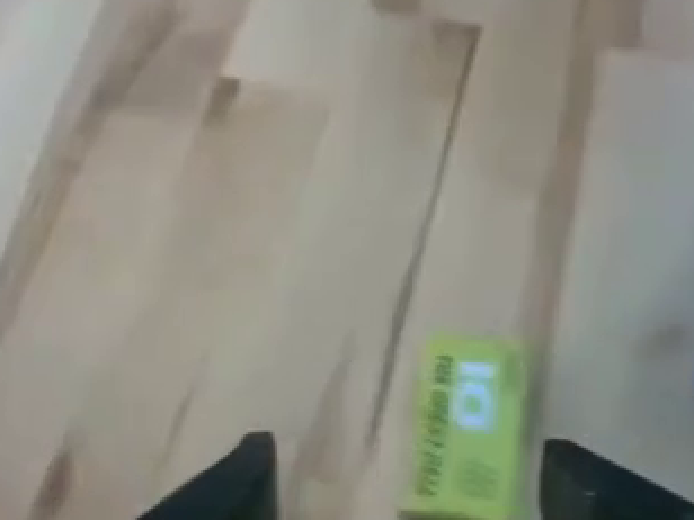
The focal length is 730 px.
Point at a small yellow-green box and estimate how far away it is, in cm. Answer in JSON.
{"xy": [463, 491], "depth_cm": 20.0}
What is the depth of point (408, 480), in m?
0.217
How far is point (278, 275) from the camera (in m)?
0.250
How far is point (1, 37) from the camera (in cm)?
30.6
